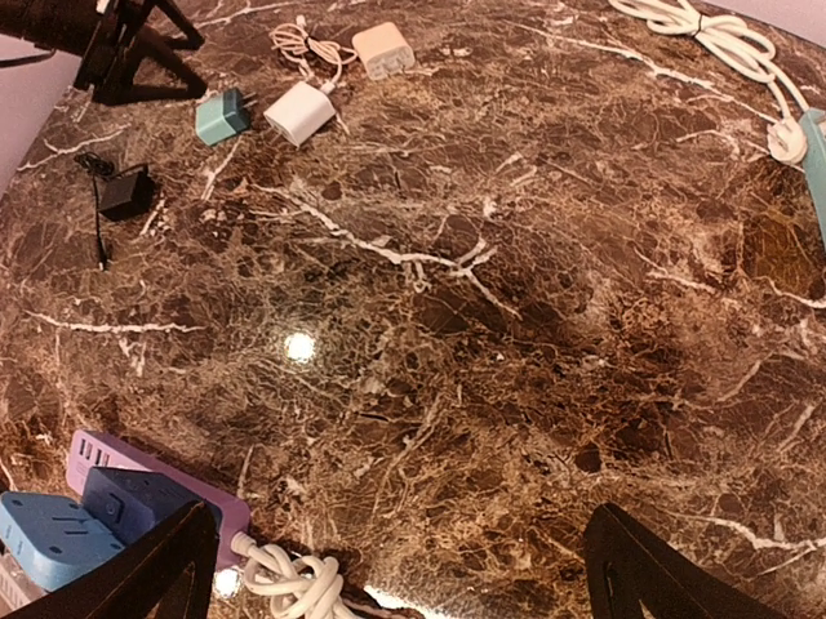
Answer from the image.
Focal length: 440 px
If a robot cleared objects in order of distance from the camera, farthest first, would the adapter seen at (385, 54) be cleared before the light blue plug block seen at (56, 540)?
Yes.

If this were one lens of a stereo pair, which would show the smaller disparity between left and right images: the light blue plug block seen at (56, 540) or the adapter seen at (385, 54)?
The adapter.

If the aim is to nudge the adapter seen at (385, 54) so it ends up nearer the light blue plug block seen at (56, 540), should the gripper contact the adapter seen at (385, 54) on its right or left side from the camera's perspective?
Right.

If the adapter seen at (385, 54) is going to bump into the light blue plug block seen at (56, 540) by moving sideways, it has to move which way in the picture, left or right?
Left.

